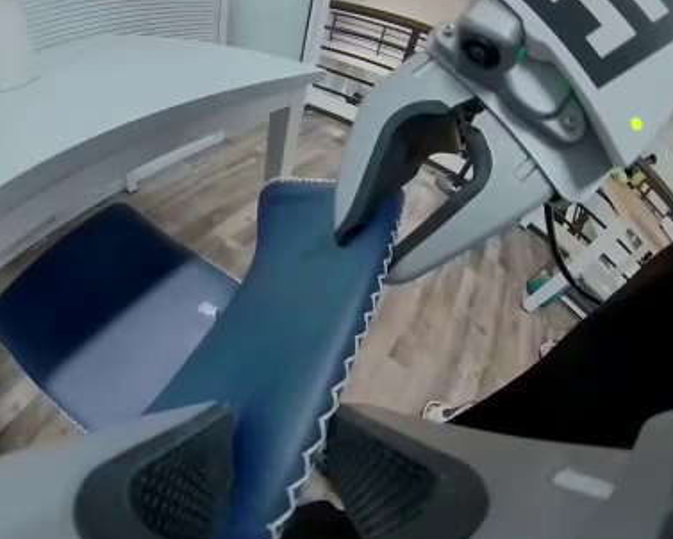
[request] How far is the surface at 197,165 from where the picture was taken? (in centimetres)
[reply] 137.9 centimetres
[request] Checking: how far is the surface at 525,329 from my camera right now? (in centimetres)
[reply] 130.5 centimetres
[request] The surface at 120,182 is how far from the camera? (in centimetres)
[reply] 106.0 centimetres
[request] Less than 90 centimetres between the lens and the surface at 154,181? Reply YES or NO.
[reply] NO
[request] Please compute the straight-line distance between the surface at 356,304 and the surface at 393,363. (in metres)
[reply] 0.950 metres
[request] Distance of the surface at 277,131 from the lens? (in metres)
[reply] 0.543 metres
